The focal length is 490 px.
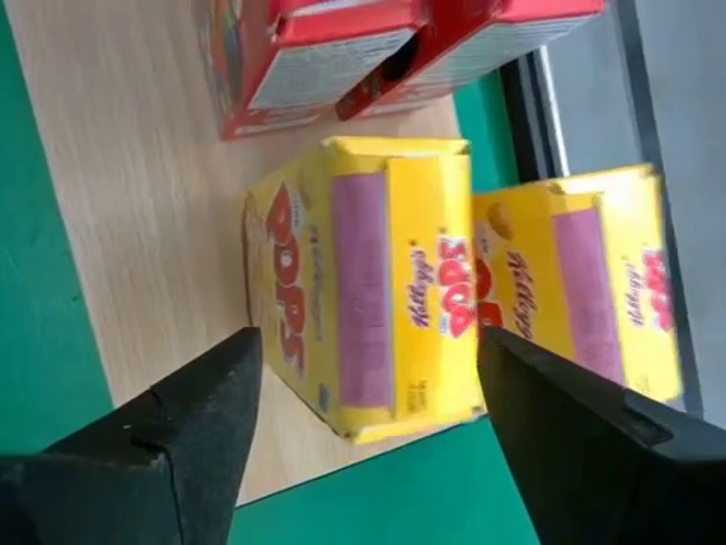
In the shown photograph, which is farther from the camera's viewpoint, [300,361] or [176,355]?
[176,355]

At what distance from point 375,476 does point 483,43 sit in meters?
0.247

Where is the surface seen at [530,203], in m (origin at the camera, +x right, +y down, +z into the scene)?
(0.048, -0.020, 0.144)

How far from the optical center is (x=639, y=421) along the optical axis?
0.067m

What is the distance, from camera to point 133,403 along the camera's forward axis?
69 mm

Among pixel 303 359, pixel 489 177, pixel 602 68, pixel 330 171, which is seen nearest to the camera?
pixel 330 171

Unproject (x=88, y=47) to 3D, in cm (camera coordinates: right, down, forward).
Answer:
(-11.7, -9.6, 20.1)

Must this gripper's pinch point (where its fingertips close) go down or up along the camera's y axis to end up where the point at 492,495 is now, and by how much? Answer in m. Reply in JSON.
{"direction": "down", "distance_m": 0.130}

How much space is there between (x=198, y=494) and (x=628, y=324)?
0.406 ft

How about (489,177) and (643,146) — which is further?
(643,146)

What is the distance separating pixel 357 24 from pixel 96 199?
14.7cm

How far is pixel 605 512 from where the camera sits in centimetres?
6.8

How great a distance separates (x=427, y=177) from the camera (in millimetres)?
117

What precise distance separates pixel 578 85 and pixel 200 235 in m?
1.465

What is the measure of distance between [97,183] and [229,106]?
0.073 metres

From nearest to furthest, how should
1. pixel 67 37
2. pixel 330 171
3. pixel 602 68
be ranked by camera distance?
pixel 330 171
pixel 67 37
pixel 602 68

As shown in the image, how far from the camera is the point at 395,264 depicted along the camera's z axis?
0.116m

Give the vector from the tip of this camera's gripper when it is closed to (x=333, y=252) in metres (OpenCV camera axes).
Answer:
(-0.012, -0.023, 0.009)

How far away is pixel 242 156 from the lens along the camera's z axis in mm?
226

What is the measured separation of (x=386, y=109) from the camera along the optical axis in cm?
22.6

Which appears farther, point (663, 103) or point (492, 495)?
point (663, 103)

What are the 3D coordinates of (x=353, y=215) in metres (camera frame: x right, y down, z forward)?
(-0.002, -0.013, 0.115)

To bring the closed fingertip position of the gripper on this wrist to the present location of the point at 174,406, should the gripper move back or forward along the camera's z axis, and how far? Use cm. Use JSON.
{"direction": "back", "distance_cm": 4.2}

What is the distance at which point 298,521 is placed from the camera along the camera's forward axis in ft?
0.939

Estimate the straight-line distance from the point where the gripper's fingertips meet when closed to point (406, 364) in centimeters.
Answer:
1.2

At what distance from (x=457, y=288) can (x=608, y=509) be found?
62mm

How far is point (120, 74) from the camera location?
206 mm
